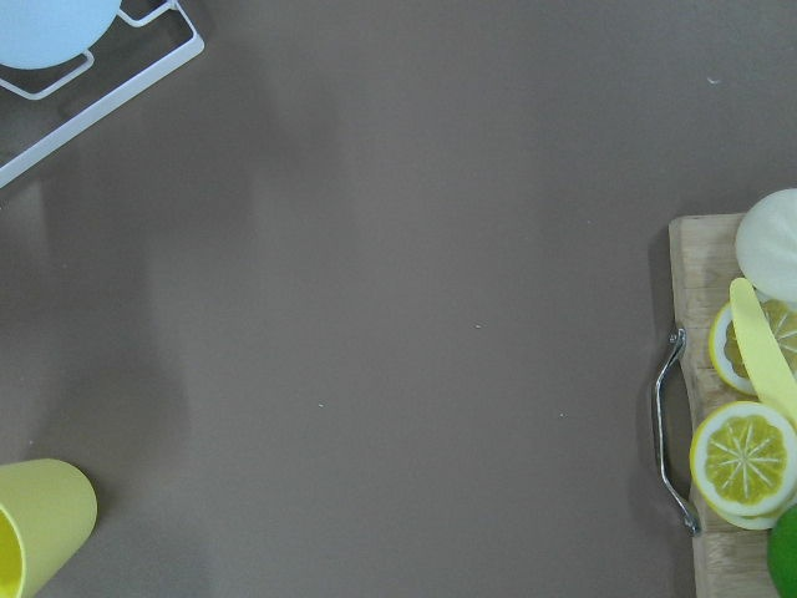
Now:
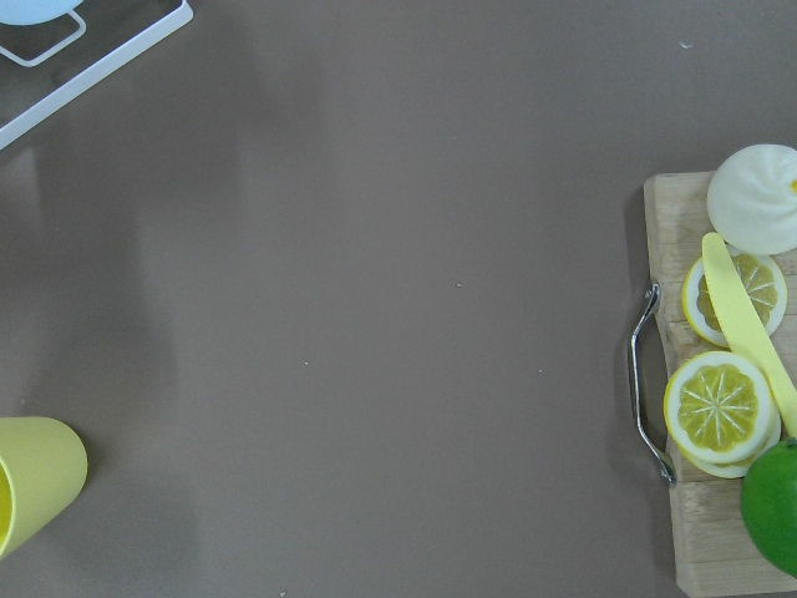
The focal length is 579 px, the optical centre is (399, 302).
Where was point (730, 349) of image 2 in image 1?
[758, 398]
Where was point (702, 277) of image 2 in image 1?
[730, 323]
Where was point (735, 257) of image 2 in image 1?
[764, 303]
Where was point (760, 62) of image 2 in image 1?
[789, 98]
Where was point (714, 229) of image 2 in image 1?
[742, 275]
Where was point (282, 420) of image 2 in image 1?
[295, 464]
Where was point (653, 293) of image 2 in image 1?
[678, 338]
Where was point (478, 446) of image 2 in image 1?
[497, 492]
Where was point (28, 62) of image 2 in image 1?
[34, 95]
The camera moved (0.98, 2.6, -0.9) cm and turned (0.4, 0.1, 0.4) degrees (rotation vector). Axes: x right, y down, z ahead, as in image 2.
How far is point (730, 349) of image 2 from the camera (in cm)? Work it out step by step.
Match in image 1: (758, 398)
Lens distortion: small
Corrected for the turn = (758, 398) rotated by (-0.4, -0.1, -0.4) degrees = (758, 400)
Shift in y = 400 - 349 = 51 px
Pixels from centre = 400 - 302 = 98 px
Depth = (focal length · move down - pixels from centre · move ahead) / shift = (579 · 2.6 - 98 · (-0.9)) / 51 = (1505.4 - (-88.2)) / 51 = 1593.6 / 51 = 31.2 cm
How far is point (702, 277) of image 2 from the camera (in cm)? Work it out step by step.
Match in image 1: (730, 323)
Lens distortion: small
Corrected for the turn = (730, 323) rotated by (-0.4, -0.1, -0.4) degrees = (729, 325)
Shift in y = 325 - 277 = 48 px
Pixels from centre = 325 - 302 = 23 px
Depth = (focal length · move down - pixels from centre · move ahead) / shift = (579 · 2.6 - 23 · (-0.9)) / 48 = (1505.4 - (-20.7)) / 48 = 1526.1 / 48 = 31.8 cm
